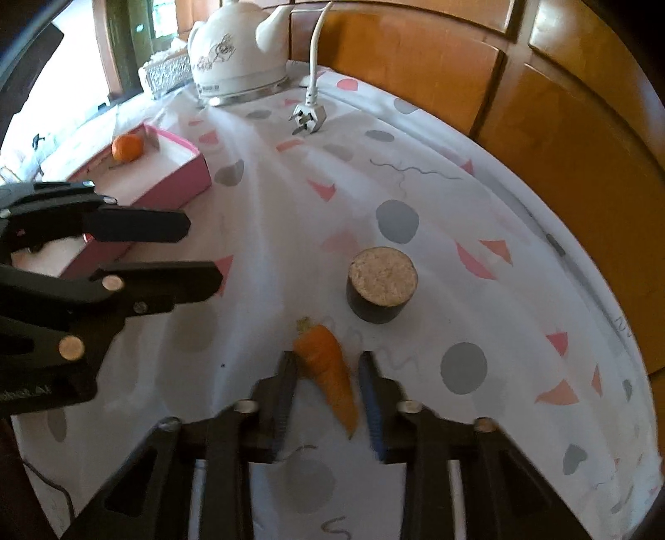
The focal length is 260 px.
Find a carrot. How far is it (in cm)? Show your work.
Location: (328, 370)
Edge pixels: (314, 383), (350, 368)
Size in the image = √((350 - 314)² + (383 - 368)²) = 39 px
Physical size ≈ 1.8 cm
Distance from the camera = focal length × physical size / size in the image = 260 × 1.8 / 39 = 12.0 cm
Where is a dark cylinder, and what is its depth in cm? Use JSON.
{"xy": [381, 287], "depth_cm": 12.3}
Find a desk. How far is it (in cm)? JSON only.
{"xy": [520, 332], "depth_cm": 12.1}
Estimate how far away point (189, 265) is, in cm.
8.8
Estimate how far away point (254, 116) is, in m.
0.245
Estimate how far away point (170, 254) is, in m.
0.148
